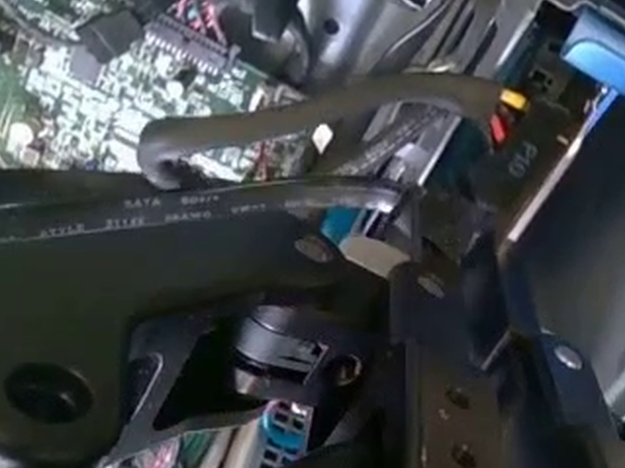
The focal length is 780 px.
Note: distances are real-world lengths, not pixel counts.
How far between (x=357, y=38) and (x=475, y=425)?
0.754 ft

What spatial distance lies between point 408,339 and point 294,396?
0.019 meters

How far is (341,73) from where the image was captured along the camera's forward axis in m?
0.300

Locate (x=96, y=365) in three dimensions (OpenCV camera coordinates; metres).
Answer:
(-0.020, 0.013, 0.077)

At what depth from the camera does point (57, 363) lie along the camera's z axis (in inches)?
2.96

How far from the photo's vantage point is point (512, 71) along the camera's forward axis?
0.483 ft

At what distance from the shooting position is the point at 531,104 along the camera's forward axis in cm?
14.3

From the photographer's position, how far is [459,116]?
0.514 feet

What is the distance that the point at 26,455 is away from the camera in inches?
2.61

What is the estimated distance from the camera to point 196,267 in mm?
97

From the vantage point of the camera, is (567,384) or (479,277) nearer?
(567,384)

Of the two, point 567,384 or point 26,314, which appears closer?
point 26,314

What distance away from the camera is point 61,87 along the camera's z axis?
30.9 centimetres

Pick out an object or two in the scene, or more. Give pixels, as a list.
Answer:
- flat black disk wire (98, 206)

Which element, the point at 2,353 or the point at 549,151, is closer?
the point at 2,353

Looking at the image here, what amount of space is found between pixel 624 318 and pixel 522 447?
107 millimetres

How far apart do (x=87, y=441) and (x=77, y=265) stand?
0.025m

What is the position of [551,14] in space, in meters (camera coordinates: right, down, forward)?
(0.045, -0.041, 0.142)
